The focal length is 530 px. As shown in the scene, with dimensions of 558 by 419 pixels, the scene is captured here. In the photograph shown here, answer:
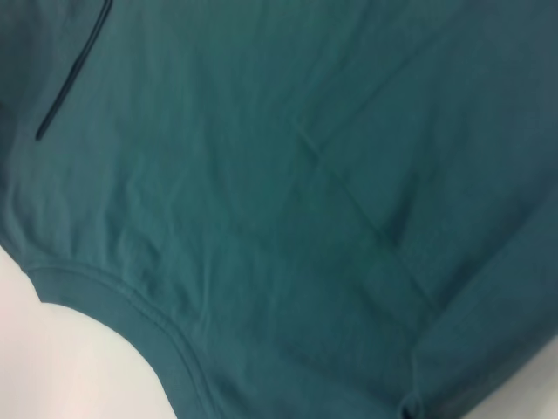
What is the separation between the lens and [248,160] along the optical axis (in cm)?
27.0

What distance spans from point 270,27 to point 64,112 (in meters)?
0.170

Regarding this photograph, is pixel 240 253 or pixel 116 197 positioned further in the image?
pixel 116 197

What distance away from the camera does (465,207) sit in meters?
0.206

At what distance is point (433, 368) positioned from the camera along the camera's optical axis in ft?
0.667

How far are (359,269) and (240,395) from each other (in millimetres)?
86

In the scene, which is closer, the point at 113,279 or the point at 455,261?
the point at 455,261

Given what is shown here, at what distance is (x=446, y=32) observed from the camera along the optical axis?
0.221 metres

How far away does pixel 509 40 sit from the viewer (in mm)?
206

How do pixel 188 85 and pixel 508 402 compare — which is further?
pixel 188 85

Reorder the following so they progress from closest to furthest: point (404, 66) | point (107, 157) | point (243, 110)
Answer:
1. point (404, 66)
2. point (243, 110)
3. point (107, 157)

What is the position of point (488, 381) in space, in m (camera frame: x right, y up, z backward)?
(0.075, -0.062, -0.195)

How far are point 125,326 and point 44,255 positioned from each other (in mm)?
95

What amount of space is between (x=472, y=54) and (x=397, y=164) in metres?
0.052

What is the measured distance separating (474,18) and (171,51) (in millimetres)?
176

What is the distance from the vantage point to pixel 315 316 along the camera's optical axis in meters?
0.236

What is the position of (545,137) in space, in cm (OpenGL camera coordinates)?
(9.5, 2.7, -19.4)

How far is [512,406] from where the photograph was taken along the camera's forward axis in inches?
7.53

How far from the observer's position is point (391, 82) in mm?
232

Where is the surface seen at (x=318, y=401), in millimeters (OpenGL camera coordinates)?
(15, -82, -229)

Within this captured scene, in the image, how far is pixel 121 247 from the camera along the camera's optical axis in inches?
12.37

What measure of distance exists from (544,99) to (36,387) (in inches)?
13.14

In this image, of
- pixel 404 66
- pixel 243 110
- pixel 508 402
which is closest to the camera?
pixel 508 402
